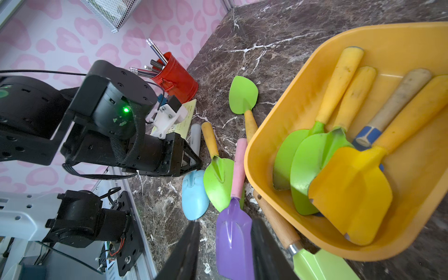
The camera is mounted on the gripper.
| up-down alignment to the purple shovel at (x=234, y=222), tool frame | 11.4 cm down. |
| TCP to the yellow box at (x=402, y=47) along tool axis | 15.5 cm. |
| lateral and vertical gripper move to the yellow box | 21.5 cm right; 9.7 cm up. |
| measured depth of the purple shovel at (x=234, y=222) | 22.9 cm. |
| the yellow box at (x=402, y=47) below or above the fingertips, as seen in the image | Above. |
